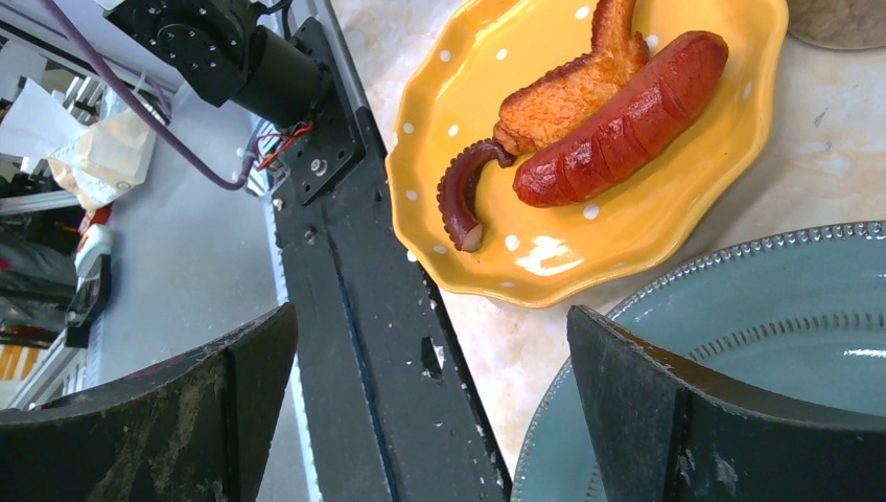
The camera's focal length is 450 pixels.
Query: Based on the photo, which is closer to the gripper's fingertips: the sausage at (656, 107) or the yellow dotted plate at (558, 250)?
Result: The yellow dotted plate
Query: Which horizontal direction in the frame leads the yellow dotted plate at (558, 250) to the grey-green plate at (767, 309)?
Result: Right
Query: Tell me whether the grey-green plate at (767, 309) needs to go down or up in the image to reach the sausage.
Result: Up
